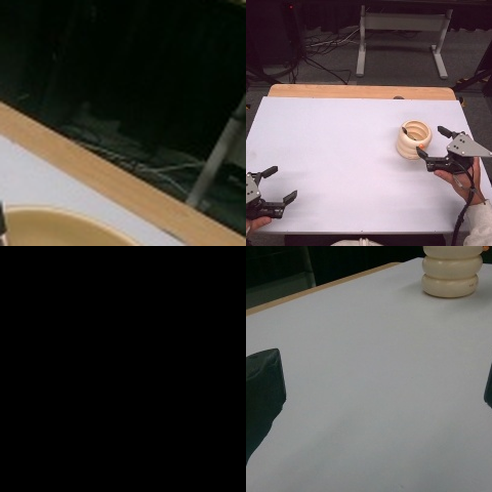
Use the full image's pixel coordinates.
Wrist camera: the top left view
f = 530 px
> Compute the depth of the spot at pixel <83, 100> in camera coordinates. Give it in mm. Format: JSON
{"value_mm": 2239}
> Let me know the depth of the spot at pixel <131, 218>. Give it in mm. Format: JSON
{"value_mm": 420}
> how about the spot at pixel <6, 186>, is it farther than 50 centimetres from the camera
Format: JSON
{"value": false}
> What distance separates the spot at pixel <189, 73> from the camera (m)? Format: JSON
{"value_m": 2.111}
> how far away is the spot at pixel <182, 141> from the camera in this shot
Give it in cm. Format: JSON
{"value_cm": 218.9}
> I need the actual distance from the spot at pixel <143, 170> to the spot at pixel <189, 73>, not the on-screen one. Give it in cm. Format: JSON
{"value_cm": 39.4}
